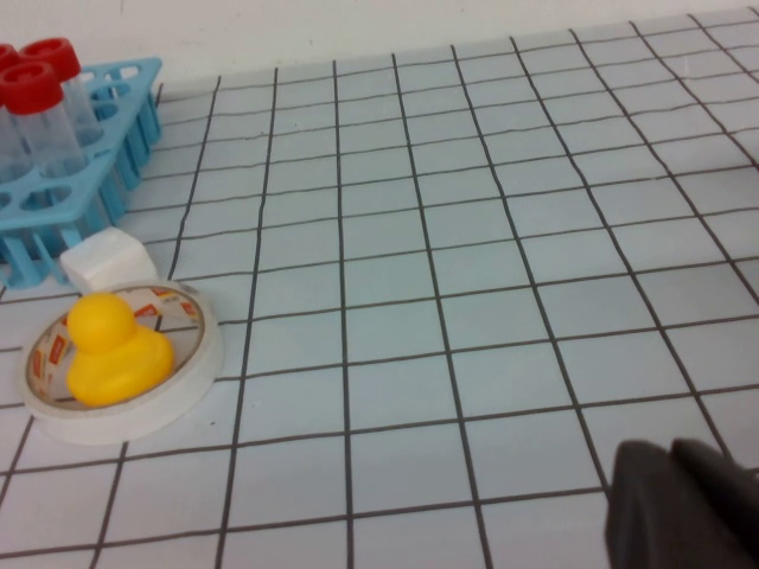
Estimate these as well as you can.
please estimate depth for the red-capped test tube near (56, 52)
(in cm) 38.5
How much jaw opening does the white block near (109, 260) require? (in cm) 4.1
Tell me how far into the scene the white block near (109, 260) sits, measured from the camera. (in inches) 14.5
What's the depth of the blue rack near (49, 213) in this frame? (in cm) 36.4
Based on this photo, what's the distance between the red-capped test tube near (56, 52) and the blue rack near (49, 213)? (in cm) 9.1
